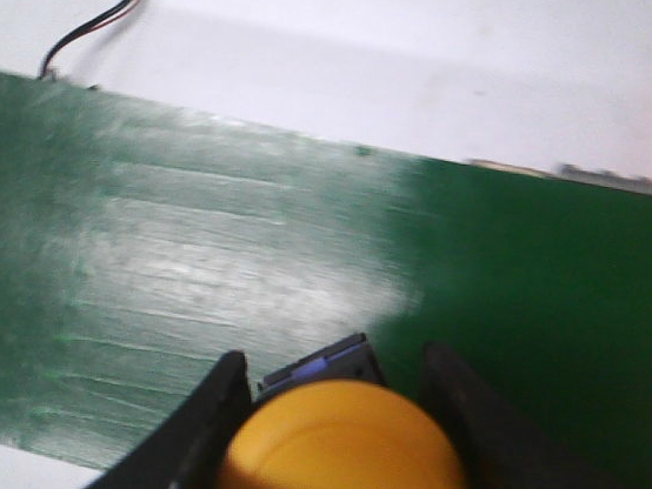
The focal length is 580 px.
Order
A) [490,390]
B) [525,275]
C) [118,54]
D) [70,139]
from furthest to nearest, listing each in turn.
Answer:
[118,54]
[70,139]
[525,275]
[490,390]

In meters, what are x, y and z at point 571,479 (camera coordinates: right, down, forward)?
(0.029, 0.028, 0.069)

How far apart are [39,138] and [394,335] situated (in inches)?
6.64

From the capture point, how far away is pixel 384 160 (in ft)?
0.746

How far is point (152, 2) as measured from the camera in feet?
1.078

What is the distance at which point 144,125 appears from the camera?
0.241 m

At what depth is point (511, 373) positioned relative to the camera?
214 millimetres

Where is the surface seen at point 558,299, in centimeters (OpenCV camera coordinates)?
(8.6, 2.0, 21.5)

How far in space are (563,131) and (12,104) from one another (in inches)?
10.11

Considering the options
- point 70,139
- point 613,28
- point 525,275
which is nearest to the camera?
point 525,275

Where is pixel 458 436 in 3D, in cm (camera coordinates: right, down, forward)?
(2.0, 2.9, 8.8)

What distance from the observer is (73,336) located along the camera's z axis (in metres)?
0.234

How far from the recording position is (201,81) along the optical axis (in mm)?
319

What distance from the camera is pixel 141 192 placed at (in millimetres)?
238

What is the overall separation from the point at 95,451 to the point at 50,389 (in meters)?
0.031

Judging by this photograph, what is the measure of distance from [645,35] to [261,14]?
200 mm

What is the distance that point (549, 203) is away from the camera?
218 mm

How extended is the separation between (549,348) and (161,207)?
0.159m

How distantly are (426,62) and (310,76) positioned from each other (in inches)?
2.46

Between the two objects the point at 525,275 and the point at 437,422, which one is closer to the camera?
the point at 437,422

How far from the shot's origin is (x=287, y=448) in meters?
0.084

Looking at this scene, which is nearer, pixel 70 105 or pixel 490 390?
pixel 490 390

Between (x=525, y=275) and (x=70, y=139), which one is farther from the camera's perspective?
(x=70, y=139)
